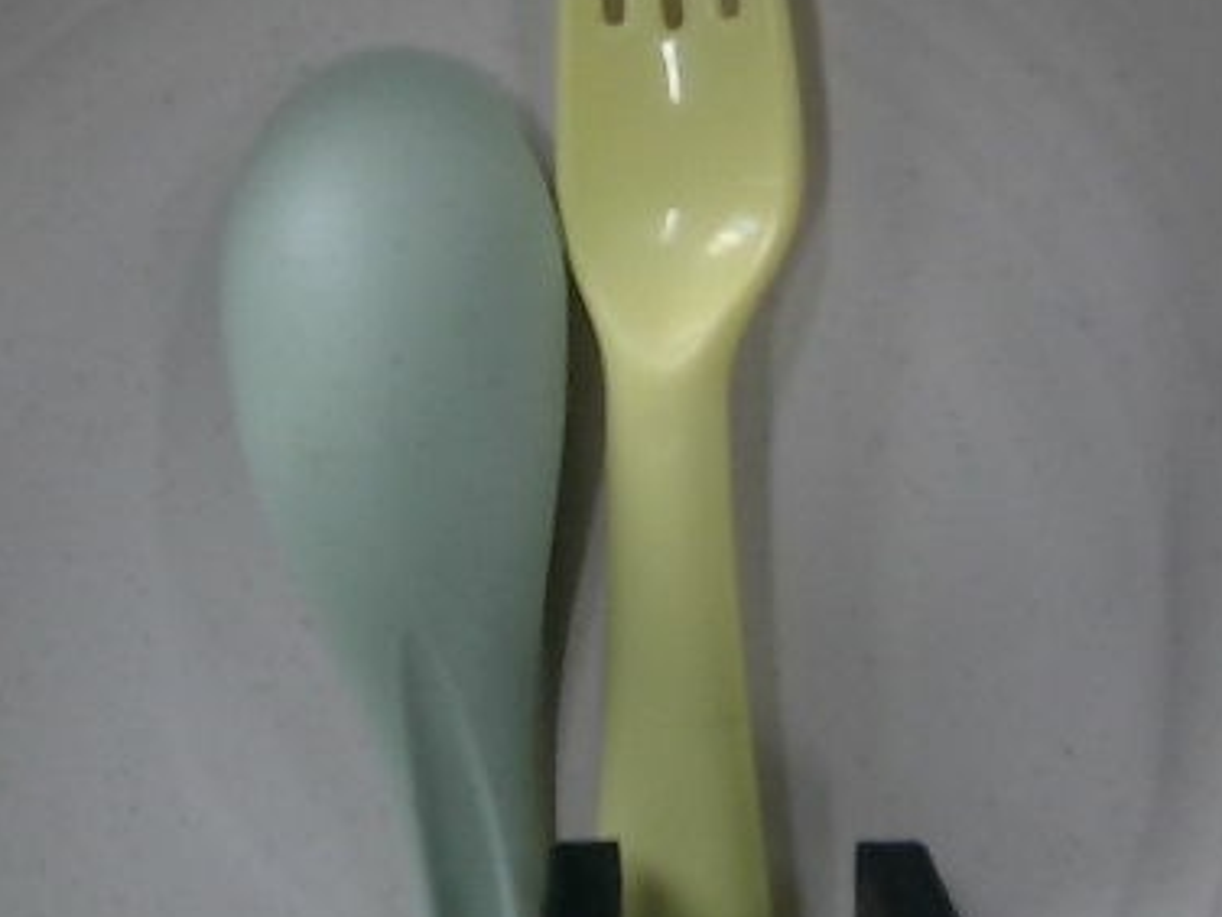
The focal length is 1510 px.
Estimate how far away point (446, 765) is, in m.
0.154
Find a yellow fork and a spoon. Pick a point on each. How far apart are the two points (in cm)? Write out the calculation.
Yellow fork: pixel (677, 121), depth ≈ 15.4 cm
Spoon: pixel (391, 268), depth ≈ 15.0 cm
Gap across the image ≈ 3.2 cm
Depth gap = 15.4 - 15.0 = 0.4 cm
Total distance = sqrt(gap across the image^2 + depth gap^2) = sqrt(3.2^2 + 0.4^2) = 3.2 cm
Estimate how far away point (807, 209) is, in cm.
15.8
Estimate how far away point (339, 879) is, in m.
0.169
